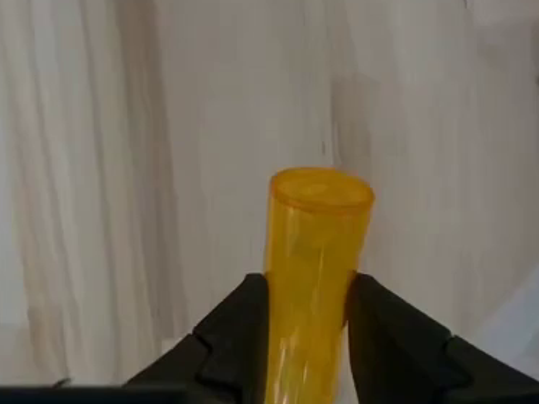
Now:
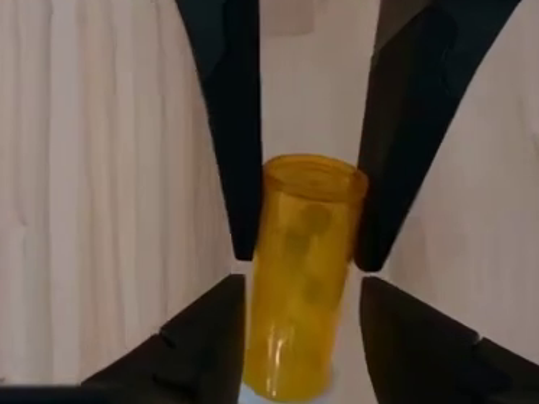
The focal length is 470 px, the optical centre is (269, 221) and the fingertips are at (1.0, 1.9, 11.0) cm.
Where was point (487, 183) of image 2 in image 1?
[432, 84]
